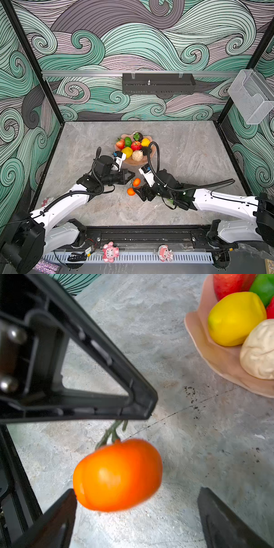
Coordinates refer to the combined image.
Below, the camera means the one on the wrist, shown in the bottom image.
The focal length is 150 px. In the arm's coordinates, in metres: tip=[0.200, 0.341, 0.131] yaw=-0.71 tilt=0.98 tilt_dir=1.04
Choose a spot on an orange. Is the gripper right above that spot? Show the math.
Orange: pixel (117, 475)
Going straight down, the gripper lands at: (135, 496)
Gap right in the picture ≈ 0.001 m
Gap up in the picture ≈ 0.008 m
Picture right, in the arm's axes = (cos(yaw), sin(yaw)) = (cos(-0.71), sin(-0.71)) = (0.758, -0.652)
Picture up, in the arm's axes = (-sin(yaw), cos(yaw)) = (0.652, 0.758)
Move = gap right × picture right + gap up × picture up = 0.001 × (0.758, -0.652) + 0.008 × (0.652, 0.758) = (0.006, 0.005) m
Goal = tip + move = (0.200, 0.341) + (0.006, 0.005) = (0.206, 0.346) m
Length of the move = √(0.006² + 0.005²) = 0.008 m
Lined up (within 0.02 m)? 0.008 < 0.02, so yes
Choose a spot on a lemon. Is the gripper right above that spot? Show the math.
Lemon: pixel (236, 319)
Going straight down, the gripper lands at: (135, 496)
Gap right in the picture ≈ 0.122 m
Gap up in the picture ≈ 0.189 m
Picture right, in the arm's axes = (cos(yaw), sin(yaw)) = (cos(-0.71), sin(-0.71)) = (0.758, -0.652)
Picture up, in the arm's axes = (-sin(yaw), cos(yaw)) = (0.652, 0.758)
Move = gap right × picture right + gap up × picture up = 0.122 × (0.758, -0.652) + 0.189 × (0.652, 0.758) = (0.216, 0.064) m
Goal = tip + move = (0.200, 0.341) + (0.216, 0.064) = (0.416, 0.405) m
Length of the move = √(0.216² + 0.064²) = 0.225 m
Lined up (within 0.02 m)? 0.225 ≥ 0.02, so no
